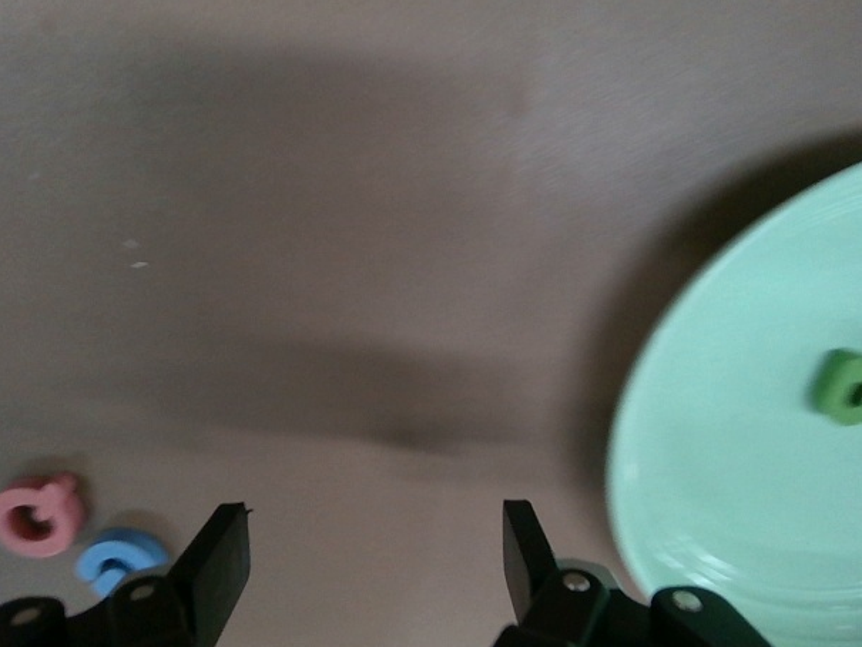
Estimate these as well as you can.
If you cut the picture in two and binned the half with the blue letter @ x=120, y=559, which half, left or right, did you bin? left
If the hand sits mid-frame, which side of it, left or right, has less room to spare because of the blue letter @ x=120, y=559? left
